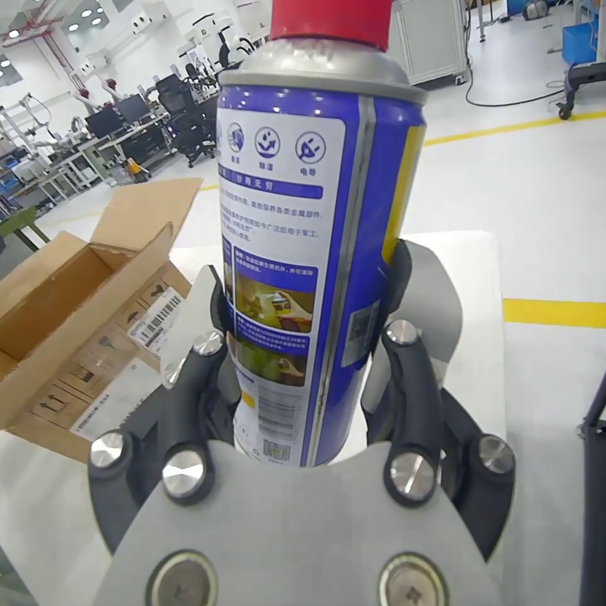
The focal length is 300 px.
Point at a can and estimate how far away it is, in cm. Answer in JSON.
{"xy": [320, 126], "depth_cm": 6.8}
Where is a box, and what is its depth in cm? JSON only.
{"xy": [71, 330], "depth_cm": 28.4}
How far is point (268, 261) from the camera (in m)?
0.086
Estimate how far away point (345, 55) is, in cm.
7.0
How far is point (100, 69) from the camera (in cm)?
583.3
